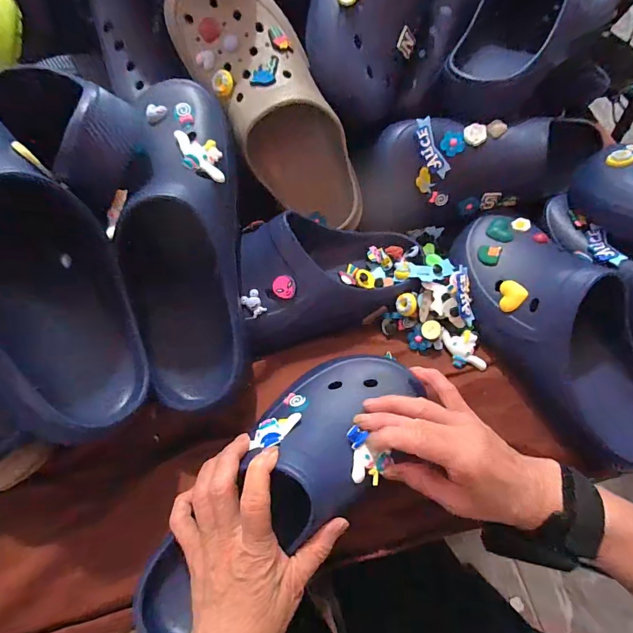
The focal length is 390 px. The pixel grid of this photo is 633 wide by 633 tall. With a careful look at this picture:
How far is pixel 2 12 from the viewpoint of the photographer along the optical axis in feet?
1.448

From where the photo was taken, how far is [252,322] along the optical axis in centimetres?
39.4

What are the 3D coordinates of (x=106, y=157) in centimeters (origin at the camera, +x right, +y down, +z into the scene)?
(-16.2, -12.1, 31.1)

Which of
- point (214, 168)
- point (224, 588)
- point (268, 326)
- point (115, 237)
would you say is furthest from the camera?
point (268, 326)

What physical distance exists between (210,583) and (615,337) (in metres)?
0.412

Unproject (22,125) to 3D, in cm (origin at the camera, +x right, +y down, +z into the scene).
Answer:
(-26.3, -17.0, 36.4)

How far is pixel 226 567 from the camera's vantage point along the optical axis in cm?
26.3

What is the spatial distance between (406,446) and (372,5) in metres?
0.414

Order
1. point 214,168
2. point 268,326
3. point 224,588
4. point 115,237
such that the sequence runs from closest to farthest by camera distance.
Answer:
point 224,588 → point 115,237 → point 214,168 → point 268,326

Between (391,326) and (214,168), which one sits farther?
(391,326)

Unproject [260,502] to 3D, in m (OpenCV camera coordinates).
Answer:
(-0.040, 0.135, 0.275)

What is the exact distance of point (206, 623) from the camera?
25.0cm

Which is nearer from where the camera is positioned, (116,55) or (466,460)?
(466,460)

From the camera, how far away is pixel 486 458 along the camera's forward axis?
0.271 meters

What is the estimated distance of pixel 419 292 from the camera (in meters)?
0.432

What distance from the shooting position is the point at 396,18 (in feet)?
1.337

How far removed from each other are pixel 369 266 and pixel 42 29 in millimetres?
480

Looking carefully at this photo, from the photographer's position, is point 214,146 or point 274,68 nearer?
point 214,146

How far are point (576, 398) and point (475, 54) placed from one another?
1.277 ft

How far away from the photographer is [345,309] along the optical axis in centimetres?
42.4

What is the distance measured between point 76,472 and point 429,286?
1.245 feet

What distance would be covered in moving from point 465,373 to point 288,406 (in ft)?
0.666

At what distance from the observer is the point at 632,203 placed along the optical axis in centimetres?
38.7
